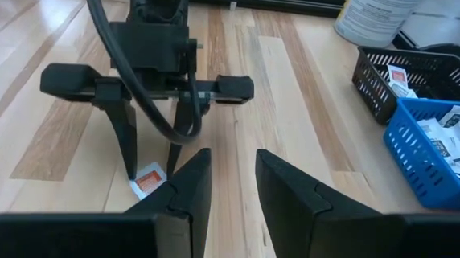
From the camera's perspective on the wrist, up or down to point at the small blue plastic bin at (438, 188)?
Head down to aim at the small blue plastic bin.
Would the small blue plastic bin remain out ahead of the end effector after it moves 4 cm forward?
Yep
For the next grasp on the small blue plastic bin, shift left or shift right?
For the small blue plastic bin, it's right.
